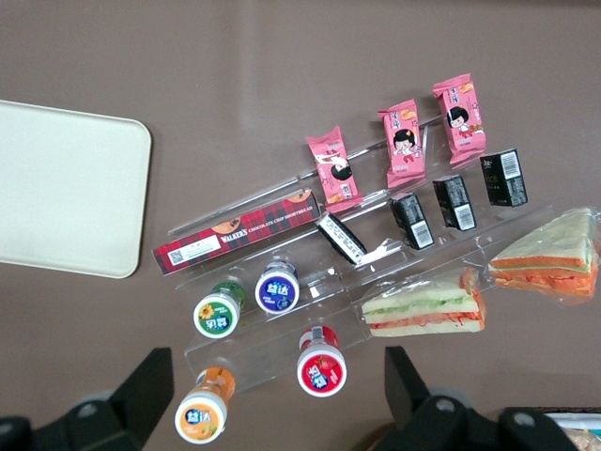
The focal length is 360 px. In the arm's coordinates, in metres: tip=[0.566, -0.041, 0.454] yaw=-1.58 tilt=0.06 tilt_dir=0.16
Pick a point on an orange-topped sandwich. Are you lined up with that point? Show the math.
Orange-topped sandwich: at (548, 258)
Spot straight below the gripper: (302, 238)
Error right in the picture ≈ 0.271 m
Error up in the picture ≈ -0.006 m
Picture right, in the arm's axes = (cos(yaw), sin(yaw)) = (cos(-1.58), sin(-1.58)) = (-0.009, -1.000)
Picture up, in the arm's axes = (-sin(yaw), cos(yaw)) = (1.000, -0.009)
Move = error right × picture right + error up × picture up = 0.271 × (-0.009, -1.000) + (-0.006) × (1.000, -0.009) = (-0.008, -0.271) m
New position = tip + move = (0.566, -0.041) + (-0.008, -0.271) = (0.558, -0.312) m
Distance to move = √((-0.008)² + (-0.271)²) = 0.271 m
Lined up (within 0.02 m)? 0.271 ≥ 0.02, so no
